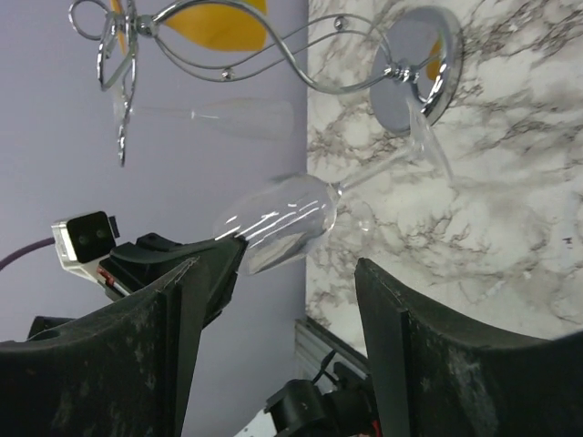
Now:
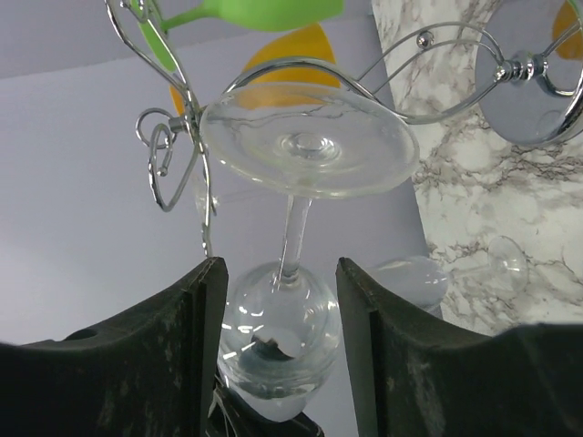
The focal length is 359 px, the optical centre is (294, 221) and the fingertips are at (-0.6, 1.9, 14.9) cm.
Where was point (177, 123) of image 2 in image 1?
[117, 20]
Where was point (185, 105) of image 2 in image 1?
[128, 5]
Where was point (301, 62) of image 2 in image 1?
[237, 4]
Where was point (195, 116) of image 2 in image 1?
[134, 20]
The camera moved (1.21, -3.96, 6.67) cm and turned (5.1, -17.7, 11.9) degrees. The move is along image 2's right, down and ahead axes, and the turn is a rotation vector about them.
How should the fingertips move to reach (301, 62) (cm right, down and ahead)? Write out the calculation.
In image 1: (237, 4)
Lens distortion: small, but the shift is too small to rely on once the turn is undone
Depth ~ 28.0 cm
Right of the camera = (x - centre x) * depth / focal length = (301 - 294) * 28.0 / 359 = 0.5 cm
Down from the camera = (y - centre y) * depth / focal length = (62 - 221) * 28.0 / 359 = -12.4 cm
Offset = (right, down, depth) - fingertips = (0.5, -12.4, 28.0) - (-0.6, 1.9, 14.9) = (1.1, -14.3, 13.1) cm
If I closed now, would that point be between the fingertips? no
